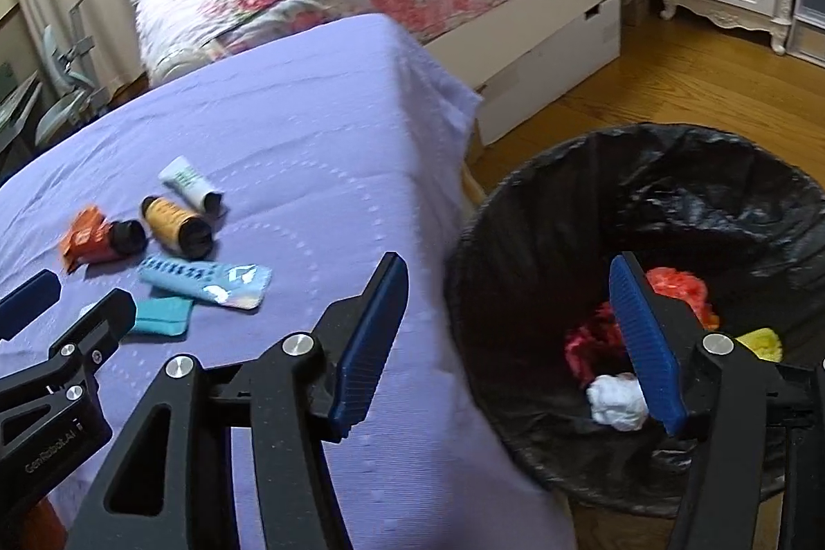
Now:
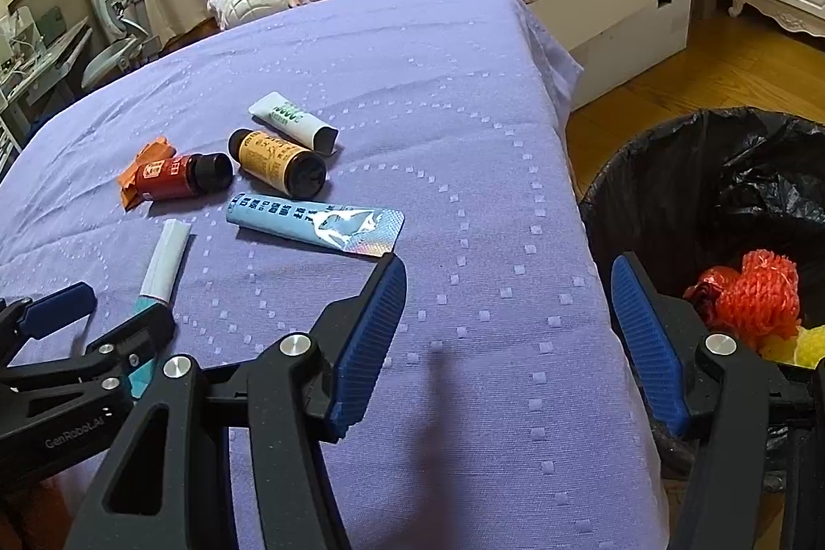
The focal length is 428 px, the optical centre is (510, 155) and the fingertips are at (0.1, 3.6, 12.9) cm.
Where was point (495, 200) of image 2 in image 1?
[342, 253]
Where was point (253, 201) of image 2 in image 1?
[157, 263]
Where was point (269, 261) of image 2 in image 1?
[172, 315]
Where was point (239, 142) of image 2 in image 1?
[146, 209]
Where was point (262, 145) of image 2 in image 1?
[162, 212]
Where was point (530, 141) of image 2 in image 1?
[379, 193]
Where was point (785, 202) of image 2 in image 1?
[689, 215]
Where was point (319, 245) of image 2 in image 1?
[206, 300]
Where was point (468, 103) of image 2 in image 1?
[330, 158]
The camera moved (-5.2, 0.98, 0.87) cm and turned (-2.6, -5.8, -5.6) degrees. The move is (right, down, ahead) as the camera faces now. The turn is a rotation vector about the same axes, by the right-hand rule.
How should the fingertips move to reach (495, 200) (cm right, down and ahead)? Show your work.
In image 1: (342, 253)
Lens distortion: too large to triangulate
Depth ≈ 16.9 cm
Right of the camera = (x - centre x) * depth / focal length = (495 - 510) * 16.9 / 428 = -0.6 cm
Down from the camera = (y - centre y) * depth / focal length = (200 - 155) * 16.9 / 428 = 1.8 cm
Offset = (right, down, depth) - fingertips = (-0.6, 1.8, 16.9) - (0.1, 3.6, 12.9) = (-0.7, -1.8, 4.0) cm
If I closed now, would that point be between the fingertips? no
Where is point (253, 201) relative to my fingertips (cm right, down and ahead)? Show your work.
In image 1: (157, 263)
Lens distortion: too large to triangulate
Depth ≈ 17.1 cm
Right of the camera ≈ -11.8 cm
Down from the camera ≈ 2.2 cm
Offset = (right, down, depth) - fingertips = (-11.8, 2.2, 17.1) - (0.1, 3.6, 12.9) = (-11.9, -1.4, 4.2) cm
If I closed now, would that point be between the fingertips? no
